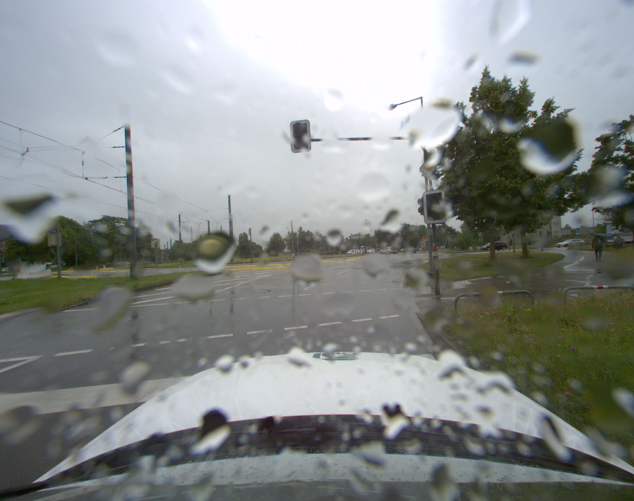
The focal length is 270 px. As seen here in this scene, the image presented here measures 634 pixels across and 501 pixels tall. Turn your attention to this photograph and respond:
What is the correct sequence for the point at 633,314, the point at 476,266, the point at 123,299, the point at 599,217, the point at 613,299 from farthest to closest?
the point at 599,217
the point at 476,266
the point at 123,299
the point at 613,299
the point at 633,314

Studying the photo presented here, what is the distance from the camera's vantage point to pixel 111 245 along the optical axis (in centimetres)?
7383

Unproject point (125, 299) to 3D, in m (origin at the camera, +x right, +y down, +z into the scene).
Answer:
(-6.22, 1.58, 9.31)

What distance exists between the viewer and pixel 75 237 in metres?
70.6

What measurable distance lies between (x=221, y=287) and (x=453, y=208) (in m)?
14.9

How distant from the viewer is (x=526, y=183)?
13.5 meters

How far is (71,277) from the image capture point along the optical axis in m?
23.2

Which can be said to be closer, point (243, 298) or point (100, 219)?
point (243, 298)

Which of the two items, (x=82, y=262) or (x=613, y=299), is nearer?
(x=613, y=299)

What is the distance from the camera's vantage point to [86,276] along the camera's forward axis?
75.8ft

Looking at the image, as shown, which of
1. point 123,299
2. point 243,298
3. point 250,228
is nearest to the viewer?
point 243,298

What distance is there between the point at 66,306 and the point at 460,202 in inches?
712

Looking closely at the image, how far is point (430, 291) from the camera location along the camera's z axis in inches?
338

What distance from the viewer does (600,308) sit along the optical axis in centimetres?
449

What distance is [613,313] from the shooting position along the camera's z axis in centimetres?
390

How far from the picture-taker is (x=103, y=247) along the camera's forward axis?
7570 cm

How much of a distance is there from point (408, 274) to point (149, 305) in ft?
35.5

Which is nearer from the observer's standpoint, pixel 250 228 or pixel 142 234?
pixel 250 228

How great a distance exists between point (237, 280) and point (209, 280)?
1.56 metres

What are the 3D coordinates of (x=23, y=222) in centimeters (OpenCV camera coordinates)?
(-5675, -539, 5627)

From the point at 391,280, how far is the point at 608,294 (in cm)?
766

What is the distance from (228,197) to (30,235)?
4688cm

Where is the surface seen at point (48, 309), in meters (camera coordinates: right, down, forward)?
(-7.37, 1.61, 7.96)
